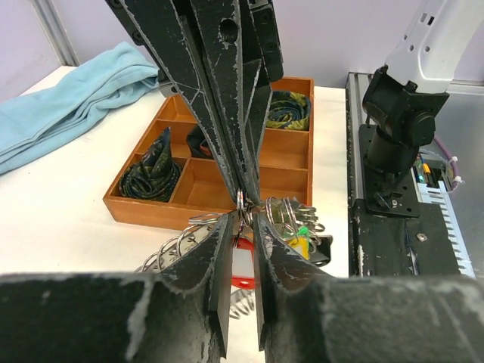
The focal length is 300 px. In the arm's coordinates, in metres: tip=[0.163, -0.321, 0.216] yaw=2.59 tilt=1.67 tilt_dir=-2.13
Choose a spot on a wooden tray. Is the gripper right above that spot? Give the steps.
Wooden tray: at (200, 193)
Spot straight below the gripper: (241, 219)
Error right in the image ≈ -0.074 m
Error up in the image ≈ 0.201 m
Image right, in the arm's axes = (cos(yaw), sin(yaw)) = (cos(2.59), sin(2.59)) = (-0.852, 0.524)
Image up, in the arm's axes = (-sin(yaw), cos(yaw)) = (-0.524, -0.852)
Move = error right * image right + error up * image up = -0.074 * (-0.852, 0.524) + 0.201 * (-0.524, -0.852) = (-0.042, -0.210) m
Goal = tip + move = (0.163, -0.321) + (-0.042, -0.210) = (0.121, -0.531) m
Distance to move = sqrt((-0.042)^2 + (-0.210)^2) = 0.214 m
Lined up (within 0.02 m)? 0.214 >= 0.02, so no
